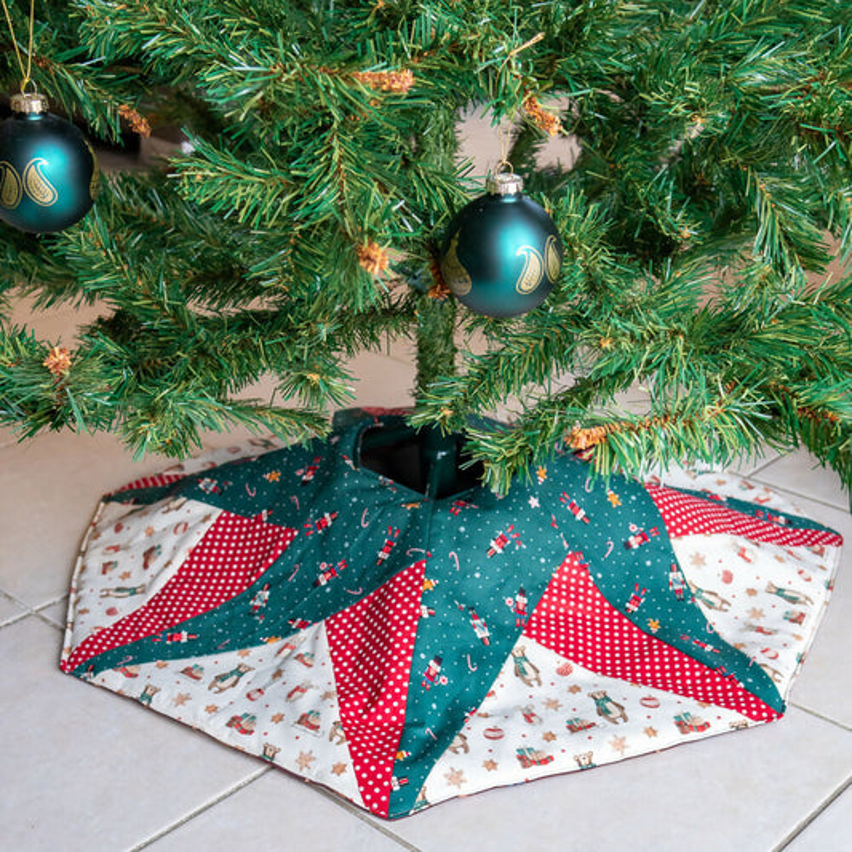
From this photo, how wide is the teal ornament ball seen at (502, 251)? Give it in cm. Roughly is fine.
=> Somewhere near 8 cm.
